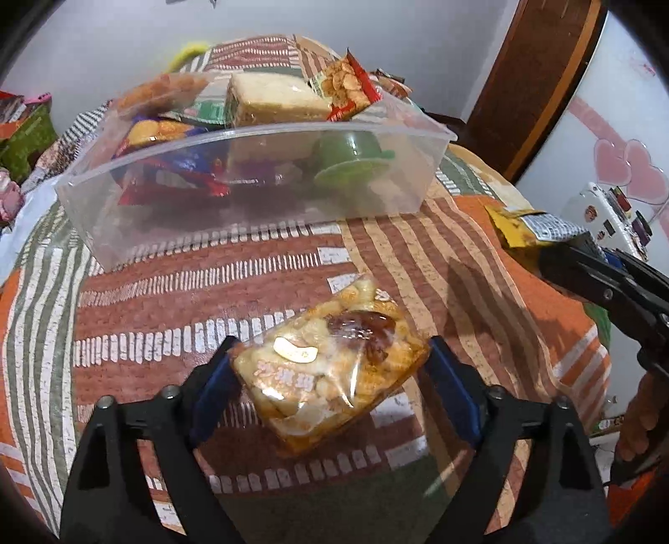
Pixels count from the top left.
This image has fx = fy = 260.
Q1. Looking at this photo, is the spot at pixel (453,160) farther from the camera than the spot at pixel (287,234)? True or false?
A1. True

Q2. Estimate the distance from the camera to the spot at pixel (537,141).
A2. 83.0 cm

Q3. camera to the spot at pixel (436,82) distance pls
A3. 148.2 cm

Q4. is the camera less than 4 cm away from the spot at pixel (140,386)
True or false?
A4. False

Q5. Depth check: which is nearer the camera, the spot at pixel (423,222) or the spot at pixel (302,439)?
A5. The spot at pixel (302,439)

